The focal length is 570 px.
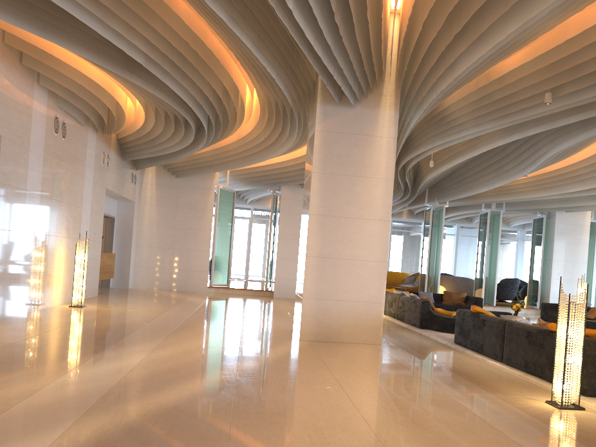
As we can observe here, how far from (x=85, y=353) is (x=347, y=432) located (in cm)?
350

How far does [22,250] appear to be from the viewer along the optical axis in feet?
30.0

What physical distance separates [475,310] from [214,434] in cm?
582

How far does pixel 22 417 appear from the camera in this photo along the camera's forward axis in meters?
3.71

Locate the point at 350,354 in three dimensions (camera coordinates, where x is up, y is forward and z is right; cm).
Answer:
(-171, 730, 68)

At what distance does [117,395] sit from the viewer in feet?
14.6

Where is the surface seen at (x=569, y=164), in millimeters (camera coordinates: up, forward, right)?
(1389, 13278, 6362)

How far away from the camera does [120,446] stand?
3261 mm

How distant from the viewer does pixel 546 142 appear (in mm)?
10401

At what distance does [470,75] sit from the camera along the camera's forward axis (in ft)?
25.0

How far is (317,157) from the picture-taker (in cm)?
856

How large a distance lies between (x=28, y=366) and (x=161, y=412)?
6.49 ft

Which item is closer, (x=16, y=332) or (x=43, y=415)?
(x=43, y=415)

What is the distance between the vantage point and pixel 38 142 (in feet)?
31.4

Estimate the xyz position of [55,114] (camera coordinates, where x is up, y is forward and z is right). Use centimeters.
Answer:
(188, 1028, -422)

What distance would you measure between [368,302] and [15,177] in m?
5.59

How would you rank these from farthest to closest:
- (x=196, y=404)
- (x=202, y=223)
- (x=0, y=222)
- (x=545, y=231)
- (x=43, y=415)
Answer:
(x=545, y=231), (x=202, y=223), (x=0, y=222), (x=196, y=404), (x=43, y=415)

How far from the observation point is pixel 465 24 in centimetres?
633

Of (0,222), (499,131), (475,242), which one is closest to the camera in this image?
(0,222)

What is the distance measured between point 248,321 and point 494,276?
1138 centimetres

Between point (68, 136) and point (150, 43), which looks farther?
point (68, 136)

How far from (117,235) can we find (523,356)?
44.0ft

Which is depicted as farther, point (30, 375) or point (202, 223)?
point (202, 223)
